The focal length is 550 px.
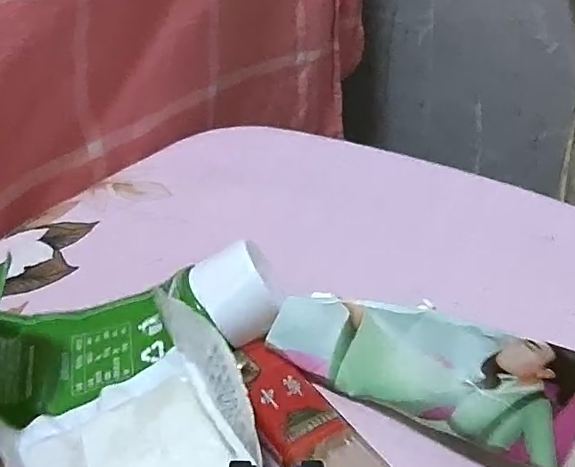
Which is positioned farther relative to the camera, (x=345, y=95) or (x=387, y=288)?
(x=345, y=95)

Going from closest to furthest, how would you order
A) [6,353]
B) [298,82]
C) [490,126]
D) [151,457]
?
[151,457]
[6,353]
[298,82]
[490,126]

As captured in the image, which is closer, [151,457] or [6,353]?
[151,457]

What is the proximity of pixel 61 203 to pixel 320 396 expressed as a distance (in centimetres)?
20.0

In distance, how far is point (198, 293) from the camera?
0.169 m

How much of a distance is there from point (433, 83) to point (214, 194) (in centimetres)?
36.9

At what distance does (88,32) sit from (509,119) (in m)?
0.416

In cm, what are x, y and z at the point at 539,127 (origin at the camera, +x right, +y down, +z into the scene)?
(25.2, -11.5, 50.8)

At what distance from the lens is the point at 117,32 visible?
28.6 cm

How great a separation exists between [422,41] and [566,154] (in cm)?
18.5

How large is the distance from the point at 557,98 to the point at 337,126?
220 millimetres

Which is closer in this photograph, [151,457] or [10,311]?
[151,457]

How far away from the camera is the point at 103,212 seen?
26.5 cm

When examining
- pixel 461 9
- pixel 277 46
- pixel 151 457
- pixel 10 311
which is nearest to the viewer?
pixel 151 457

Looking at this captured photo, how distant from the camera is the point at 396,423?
152 millimetres

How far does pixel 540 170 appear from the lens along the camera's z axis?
0.529 metres

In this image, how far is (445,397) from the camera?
0.139 m

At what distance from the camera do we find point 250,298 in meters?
0.167

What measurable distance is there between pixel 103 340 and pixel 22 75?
0.156 m

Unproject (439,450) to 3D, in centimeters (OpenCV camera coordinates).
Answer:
(4.4, 6.0, 14.3)

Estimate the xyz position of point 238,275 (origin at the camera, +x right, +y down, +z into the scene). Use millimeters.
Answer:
(-15, 13, 169)

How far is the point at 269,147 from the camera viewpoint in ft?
1.032

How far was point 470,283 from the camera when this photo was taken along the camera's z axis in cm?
20.4
